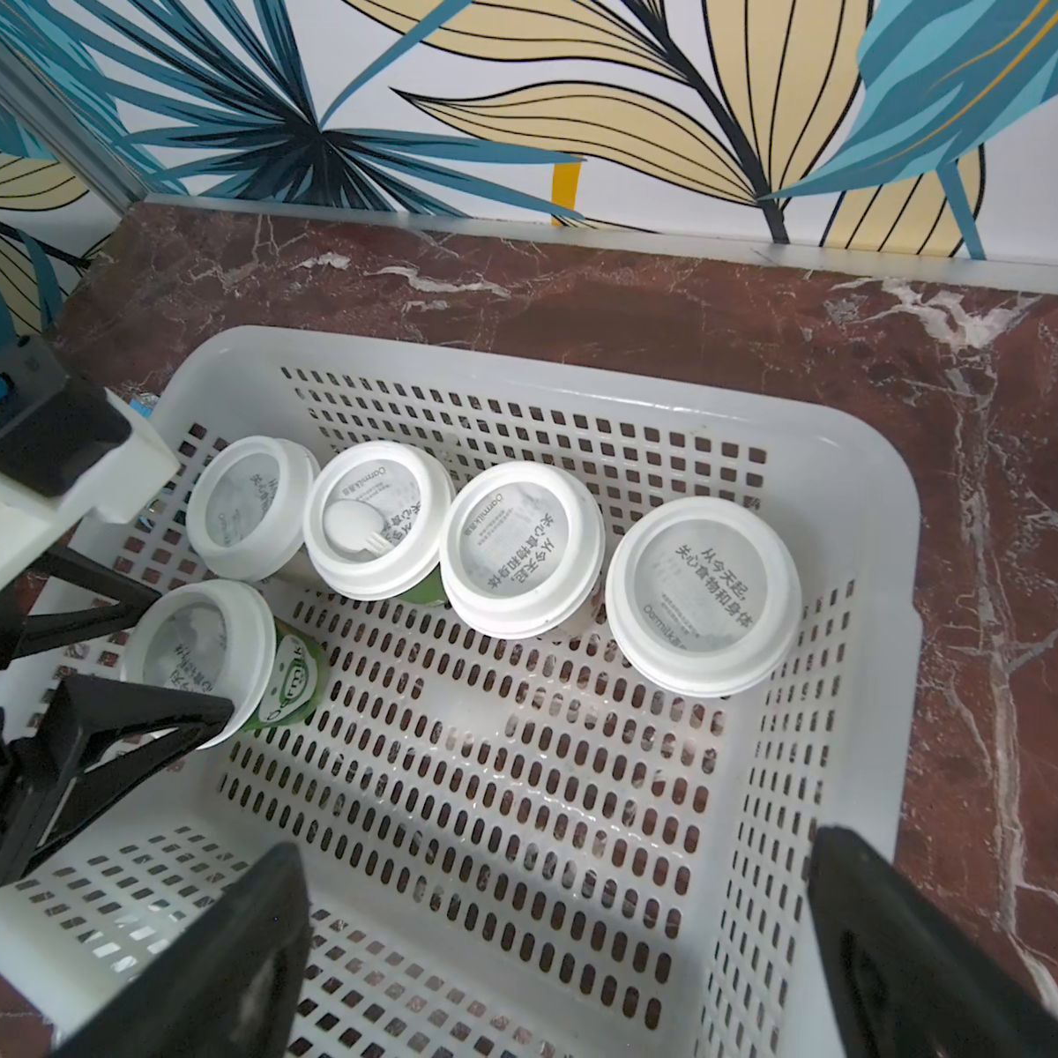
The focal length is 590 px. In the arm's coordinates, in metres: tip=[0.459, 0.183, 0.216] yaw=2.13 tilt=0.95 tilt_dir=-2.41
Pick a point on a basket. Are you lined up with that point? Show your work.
Basket: at (555, 828)
Spot straight below the gripper: (664, 844)
Offset right in the image ≈ -0.051 m
Offset up in the image ≈ 0.006 m
Image right, in the arm's axes = (cos(yaw), sin(yaw)) = (cos(2.13), sin(2.13)) = (-0.531, 0.848)
Image up, in the arm's axes = (-sin(yaw), cos(yaw)) = (-0.848, -0.531)
Move = offset right * image right + offset up * image up = -0.051 * (-0.531, 0.848) + 0.006 * (-0.848, -0.531) = (0.022, -0.046) m
Target = tip + move = (0.459, 0.183) + (0.022, -0.046) = (0.481, 0.137) m
Length of the move = sqrt(0.022^2 + (-0.046)^2) = 0.051 m
Lined up (within 0.02 m)? 0.051 >= 0.02, so no
